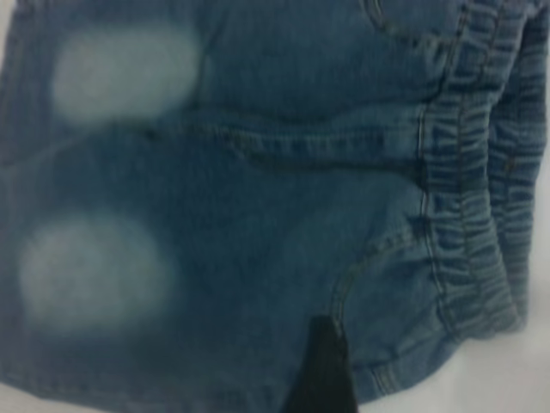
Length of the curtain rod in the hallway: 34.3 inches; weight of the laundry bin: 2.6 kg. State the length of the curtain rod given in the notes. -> The curtain rod is 34.3 inches long.
What's the distance between the point at x=231, y=14 and the point at x=269, y=274? [mm] Digits only. -> 223
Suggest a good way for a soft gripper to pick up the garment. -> Pinch a raised fabric fold and lift slowly.
How distant is the point at x=70, y=280 from the waistband located at x=473, y=181? [mm] Digits only. -> 333
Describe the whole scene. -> A blue denim garment with a gathered elastic waistband lies on its side across a pale surface. It has stitched seams, curved pocket edges and two faded whitish patches. A dark, blurry shape pokes in at the bottom edge of the view.
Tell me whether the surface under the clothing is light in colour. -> Yes, it's pale.
